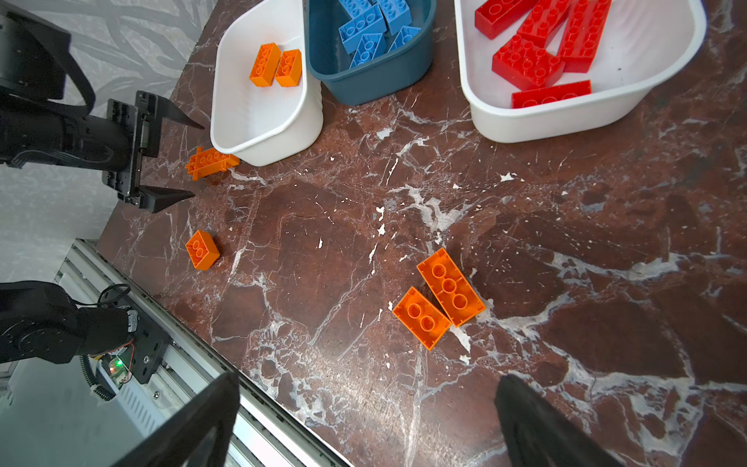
Is the orange brick located at <455, 294> at a distance of less than 90mm from the tips of the gripper fingers? Return a boolean.
Answer: false
How far should the end effector advance along its axis to be level with the blue brick located at <369, 23> in millimeters?
Answer: 398mm
Would a 100mm advance of the TCP along its approach vector fall short of the white tub located at <654, 31>? Return a boolean.
Answer: true
Point the gripper at the blue brick located at <369, 23>: going by the camera picture, up or down?
Answer: up
If I want the fingers aimed exactly at the white tub located at <654, 31>, how do I shift them without going forward in millimeters?
Answer: 254mm right / 132mm up
Does reaching the blue brick located at <369, 23> mean moving the hand left or right?
Answer: right
